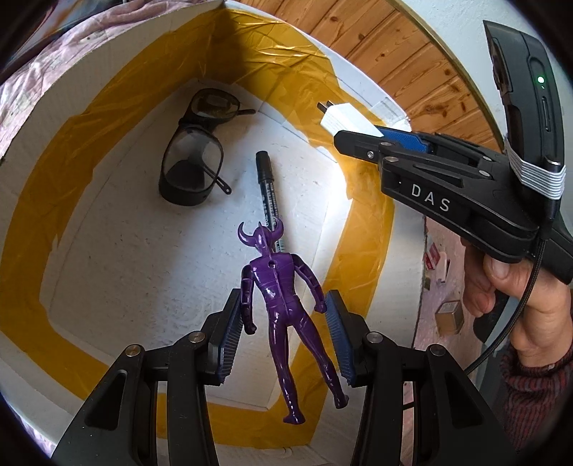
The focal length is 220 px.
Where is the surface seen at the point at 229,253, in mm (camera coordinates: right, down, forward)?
(-46, 14, 186)

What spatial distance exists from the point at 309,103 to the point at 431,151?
13.9cm

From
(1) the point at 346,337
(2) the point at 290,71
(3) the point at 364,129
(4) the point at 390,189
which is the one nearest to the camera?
(1) the point at 346,337

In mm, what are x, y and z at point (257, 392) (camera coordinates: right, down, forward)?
(-23, 139, 163)

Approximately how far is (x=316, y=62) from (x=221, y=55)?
0.101m

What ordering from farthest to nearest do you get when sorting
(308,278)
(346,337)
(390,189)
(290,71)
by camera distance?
(290,71), (308,278), (390,189), (346,337)

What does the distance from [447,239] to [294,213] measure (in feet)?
1.355

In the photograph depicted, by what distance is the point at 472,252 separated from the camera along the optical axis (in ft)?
0.350

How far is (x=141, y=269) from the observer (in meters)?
0.148

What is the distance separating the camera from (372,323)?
12.4 centimetres

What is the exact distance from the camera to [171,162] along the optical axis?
0.548ft

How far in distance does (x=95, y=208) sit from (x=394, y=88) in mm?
549

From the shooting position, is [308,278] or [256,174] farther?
[256,174]

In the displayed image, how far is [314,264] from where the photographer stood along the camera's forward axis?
0.222 metres

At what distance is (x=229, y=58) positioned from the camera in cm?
17.2

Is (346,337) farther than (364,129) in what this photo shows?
No

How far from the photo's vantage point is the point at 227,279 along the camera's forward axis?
0.180 metres

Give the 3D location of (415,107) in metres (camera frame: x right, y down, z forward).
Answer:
(0.302, -0.296, 0.372)

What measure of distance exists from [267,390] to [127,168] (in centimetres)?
23.8

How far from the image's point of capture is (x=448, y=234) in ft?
1.377

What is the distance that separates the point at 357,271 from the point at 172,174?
17.1cm

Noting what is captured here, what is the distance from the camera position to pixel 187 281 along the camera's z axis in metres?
0.164

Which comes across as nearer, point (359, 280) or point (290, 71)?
point (359, 280)
